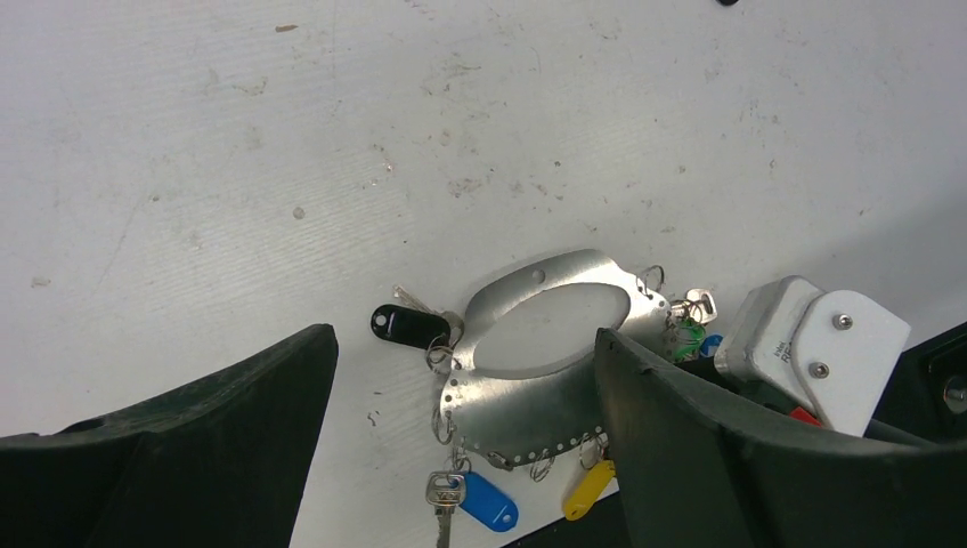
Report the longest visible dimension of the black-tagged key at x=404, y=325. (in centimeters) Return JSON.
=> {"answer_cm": 4.9}
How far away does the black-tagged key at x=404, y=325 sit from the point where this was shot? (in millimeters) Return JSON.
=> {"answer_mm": 298}
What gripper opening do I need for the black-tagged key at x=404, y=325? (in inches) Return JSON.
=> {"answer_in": 0.9}
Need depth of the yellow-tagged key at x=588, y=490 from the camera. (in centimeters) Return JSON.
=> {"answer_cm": 32.3}
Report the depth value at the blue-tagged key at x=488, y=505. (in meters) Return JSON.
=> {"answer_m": 0.309}
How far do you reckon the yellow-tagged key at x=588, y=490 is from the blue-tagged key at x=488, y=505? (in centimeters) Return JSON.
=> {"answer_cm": 6.8}
